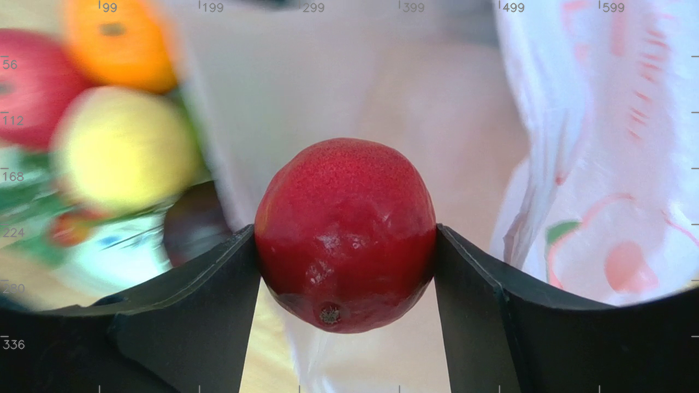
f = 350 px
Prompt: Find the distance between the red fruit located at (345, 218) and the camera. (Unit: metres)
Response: approximately 0.115 m

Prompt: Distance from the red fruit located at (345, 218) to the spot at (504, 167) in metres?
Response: approximately 0.199 m

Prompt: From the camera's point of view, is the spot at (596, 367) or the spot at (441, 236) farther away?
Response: the spot at (441, 236)

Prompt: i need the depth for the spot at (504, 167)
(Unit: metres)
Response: approximately 0.270 m

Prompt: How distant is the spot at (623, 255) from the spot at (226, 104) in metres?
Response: approximately 0.255 m

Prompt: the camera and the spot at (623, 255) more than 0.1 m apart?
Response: yes

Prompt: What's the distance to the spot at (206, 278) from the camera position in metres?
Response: approximately 0.092 m

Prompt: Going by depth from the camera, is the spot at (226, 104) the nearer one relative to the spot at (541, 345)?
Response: no

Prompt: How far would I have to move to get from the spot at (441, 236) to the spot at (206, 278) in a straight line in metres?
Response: approximately 0.081 m

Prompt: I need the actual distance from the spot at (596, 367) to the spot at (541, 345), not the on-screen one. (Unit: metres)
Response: approximately 0.010 m

